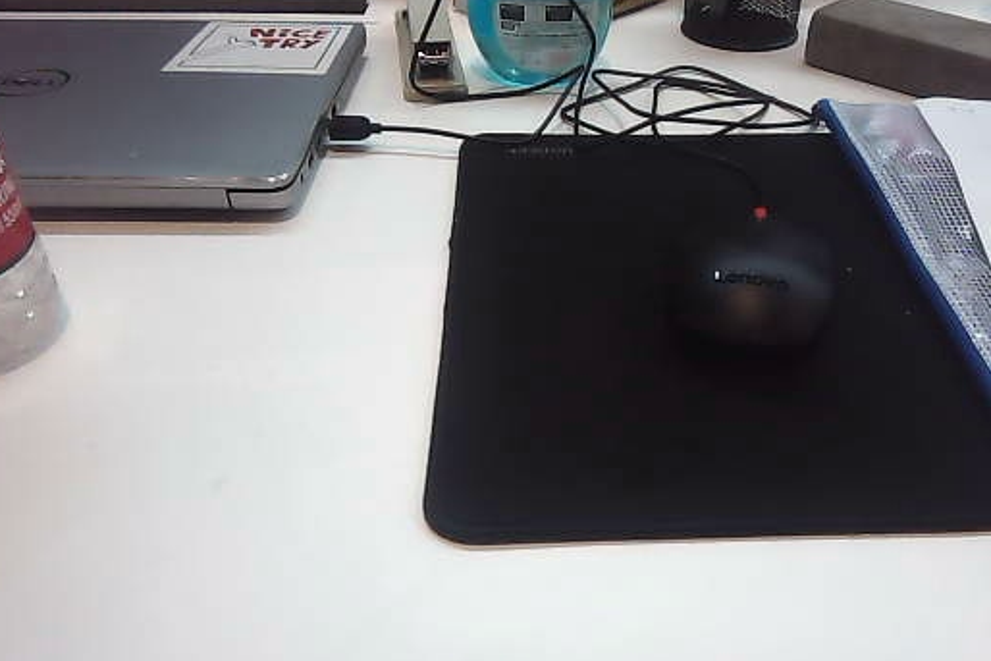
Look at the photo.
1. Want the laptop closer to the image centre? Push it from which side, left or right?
left
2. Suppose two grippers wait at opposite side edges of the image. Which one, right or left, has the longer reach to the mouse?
left
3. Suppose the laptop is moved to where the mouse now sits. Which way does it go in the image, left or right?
right
